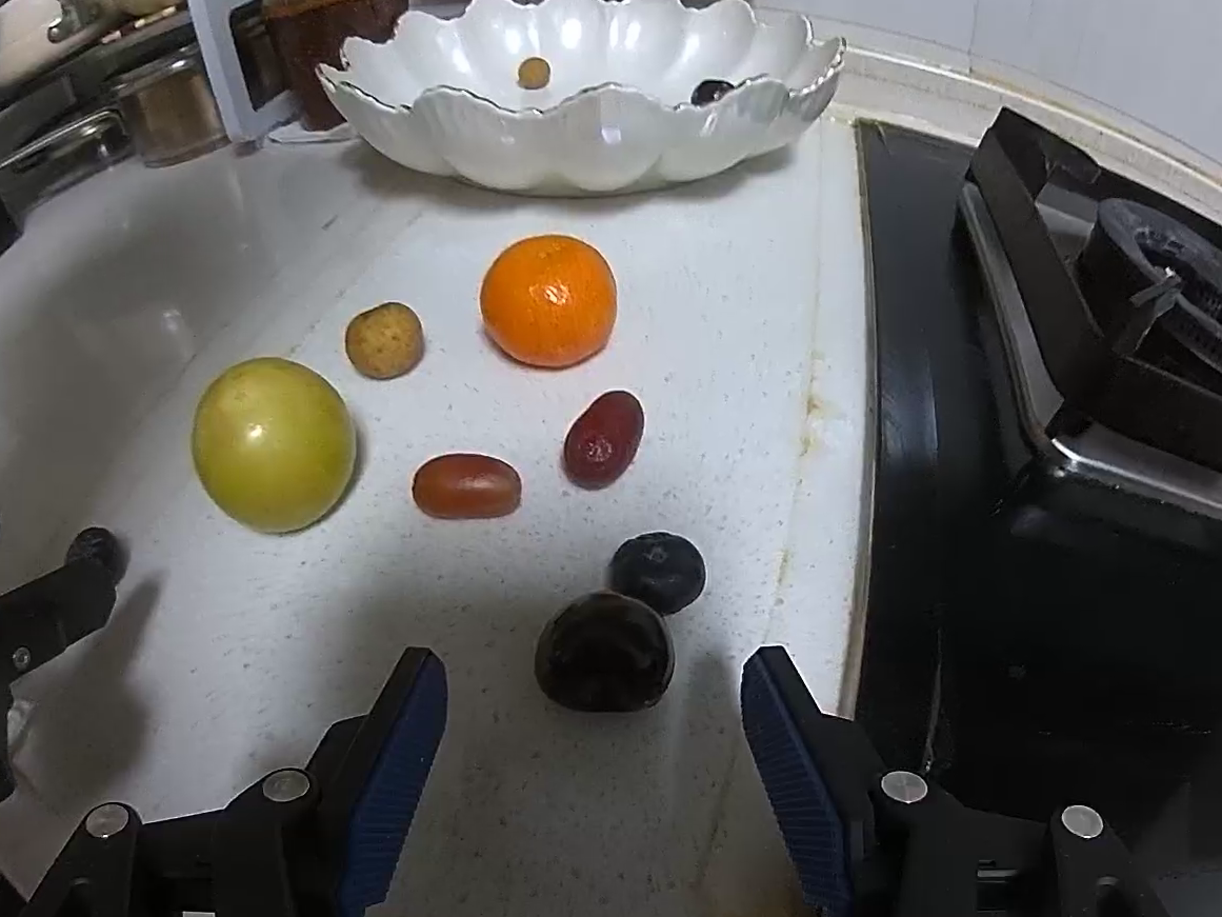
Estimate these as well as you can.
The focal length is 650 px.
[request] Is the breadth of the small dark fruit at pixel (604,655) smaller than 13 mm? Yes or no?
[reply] no
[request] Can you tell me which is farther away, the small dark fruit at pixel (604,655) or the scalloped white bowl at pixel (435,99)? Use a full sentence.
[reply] Of the small dark fruit at pixel (604,655) and the scalloped white bowl at pixel (435,99), the camera is farther from the scalloped white bowl.
